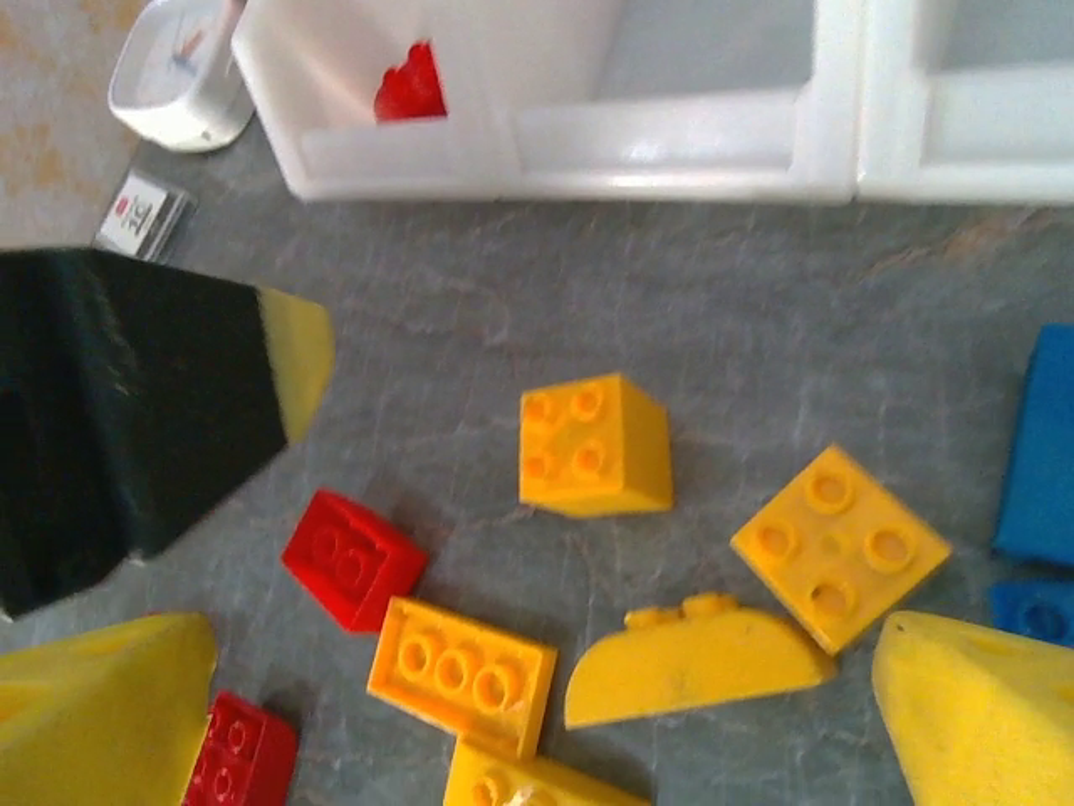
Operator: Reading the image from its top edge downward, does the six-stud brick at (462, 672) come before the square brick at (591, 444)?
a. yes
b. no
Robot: b. no
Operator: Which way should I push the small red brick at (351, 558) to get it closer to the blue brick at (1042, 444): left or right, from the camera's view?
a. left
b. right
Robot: b. right
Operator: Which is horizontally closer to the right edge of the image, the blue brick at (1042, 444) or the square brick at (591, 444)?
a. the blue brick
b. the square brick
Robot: a. the blue brick
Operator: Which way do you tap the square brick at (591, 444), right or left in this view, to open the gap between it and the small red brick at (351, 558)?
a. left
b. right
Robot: b. right
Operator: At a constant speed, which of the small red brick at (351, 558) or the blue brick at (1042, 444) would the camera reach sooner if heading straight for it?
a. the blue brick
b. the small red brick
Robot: a. the blue brick
